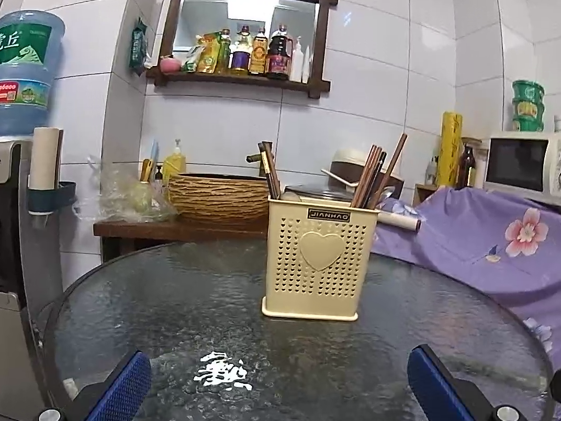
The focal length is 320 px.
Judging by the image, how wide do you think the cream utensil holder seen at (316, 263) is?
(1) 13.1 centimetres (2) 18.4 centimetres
1

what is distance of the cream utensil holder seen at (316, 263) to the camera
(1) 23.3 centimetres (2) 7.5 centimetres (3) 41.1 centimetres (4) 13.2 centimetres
3

